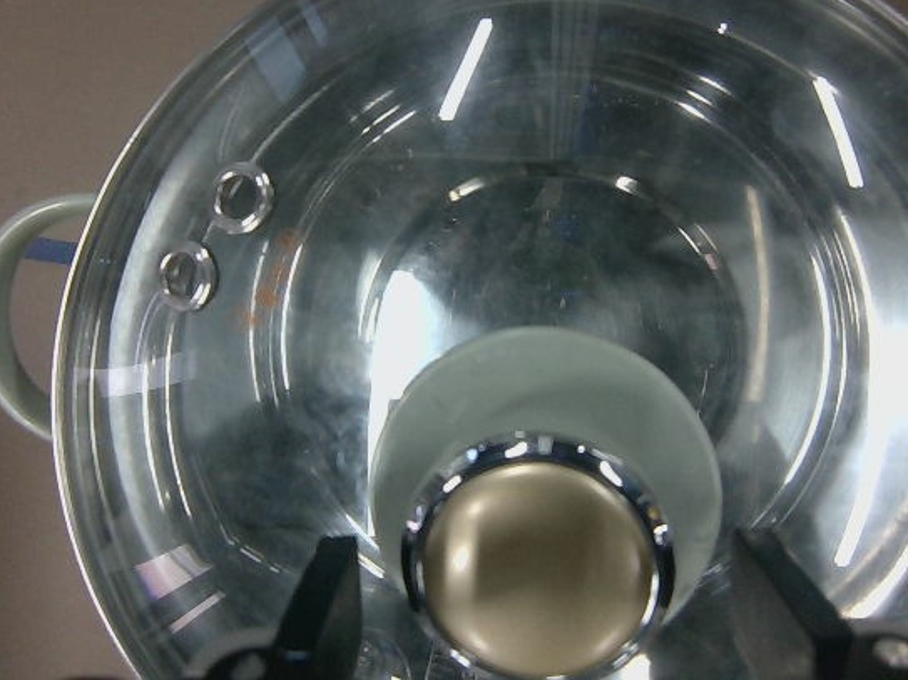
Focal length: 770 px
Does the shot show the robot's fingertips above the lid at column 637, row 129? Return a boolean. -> False
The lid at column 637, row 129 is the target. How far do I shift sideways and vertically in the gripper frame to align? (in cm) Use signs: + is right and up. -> (3.5, 9.7)
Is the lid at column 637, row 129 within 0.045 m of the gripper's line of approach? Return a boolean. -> False
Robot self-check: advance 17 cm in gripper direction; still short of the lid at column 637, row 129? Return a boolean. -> False
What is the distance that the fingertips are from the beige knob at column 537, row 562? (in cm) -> 4.2
